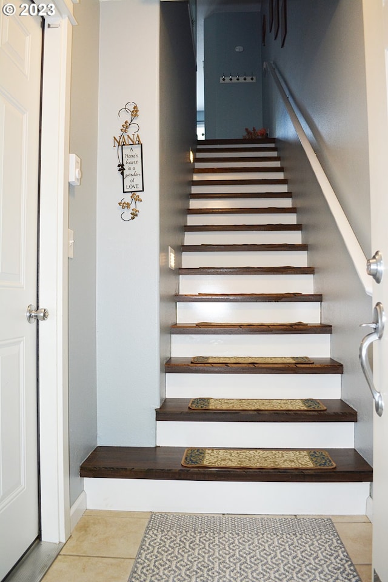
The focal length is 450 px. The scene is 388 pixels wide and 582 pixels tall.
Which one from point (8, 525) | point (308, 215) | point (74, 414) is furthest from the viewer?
point (308, 215)

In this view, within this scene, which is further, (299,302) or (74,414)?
(299,302)

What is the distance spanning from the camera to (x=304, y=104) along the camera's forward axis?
3.66 m

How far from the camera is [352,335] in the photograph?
7.36 ft

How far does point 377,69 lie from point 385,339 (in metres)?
0.65

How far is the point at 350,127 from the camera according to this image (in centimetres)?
234

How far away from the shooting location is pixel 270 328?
265 centimetres

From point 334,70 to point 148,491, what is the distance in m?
2.52

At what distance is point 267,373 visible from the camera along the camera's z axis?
2373mm

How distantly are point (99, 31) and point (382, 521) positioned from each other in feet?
7.80

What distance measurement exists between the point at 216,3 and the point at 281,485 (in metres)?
7.77

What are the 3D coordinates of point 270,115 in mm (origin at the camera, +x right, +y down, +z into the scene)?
(1040, -2380, 6051)

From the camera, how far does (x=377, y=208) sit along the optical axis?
111 centimetres

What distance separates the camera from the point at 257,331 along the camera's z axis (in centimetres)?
264

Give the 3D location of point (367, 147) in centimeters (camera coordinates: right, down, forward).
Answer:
(80, -67, 207)

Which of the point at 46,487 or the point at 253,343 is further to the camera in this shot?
the point at 253,343

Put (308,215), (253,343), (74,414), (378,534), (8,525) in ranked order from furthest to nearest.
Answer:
(308,215), (253,343), (74,414), (8,525), (378,534)

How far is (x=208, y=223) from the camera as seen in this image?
3.79m

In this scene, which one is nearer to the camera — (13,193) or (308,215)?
(13,193)

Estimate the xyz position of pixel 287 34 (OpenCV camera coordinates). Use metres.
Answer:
(0.94, -2.59, 4.52)

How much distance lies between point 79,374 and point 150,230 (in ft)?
2.51

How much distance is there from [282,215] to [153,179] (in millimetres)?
1814

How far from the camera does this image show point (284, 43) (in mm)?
4695
